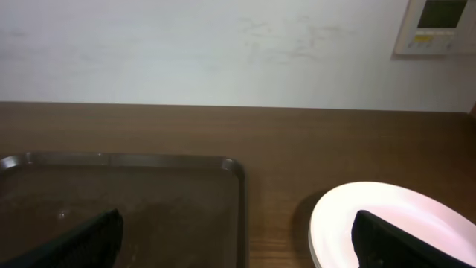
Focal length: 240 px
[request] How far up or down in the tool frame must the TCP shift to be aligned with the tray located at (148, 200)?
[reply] Down by 15.4 cm.
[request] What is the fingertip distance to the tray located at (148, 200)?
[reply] 27.6 cm.
